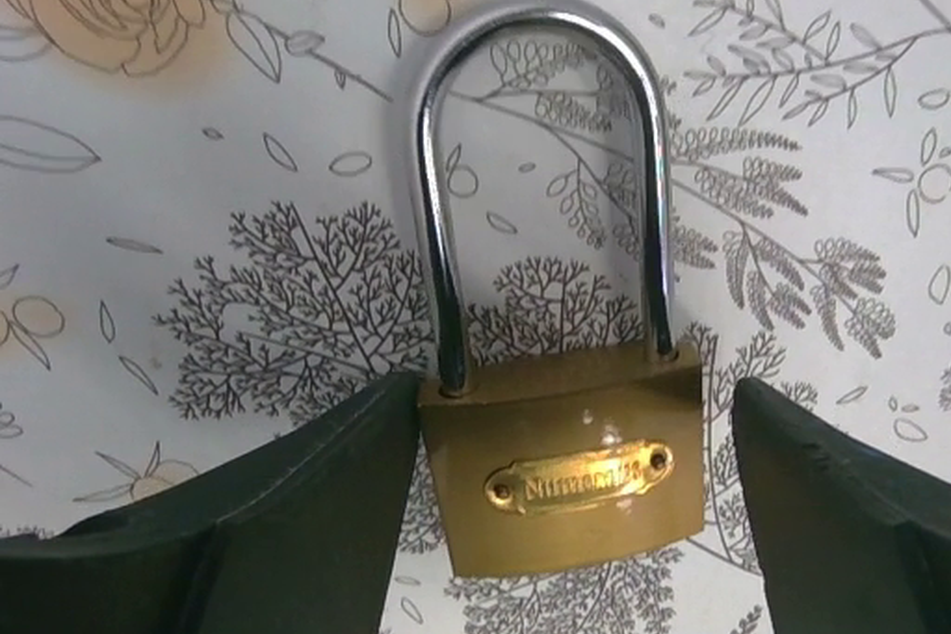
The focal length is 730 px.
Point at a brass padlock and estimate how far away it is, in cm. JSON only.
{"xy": [567, 463], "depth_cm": 14.2}
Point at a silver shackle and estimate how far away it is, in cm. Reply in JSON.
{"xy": [534, 10], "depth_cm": 12.4}
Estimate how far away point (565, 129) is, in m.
0.13
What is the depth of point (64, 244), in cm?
12.8
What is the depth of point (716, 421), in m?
0.17
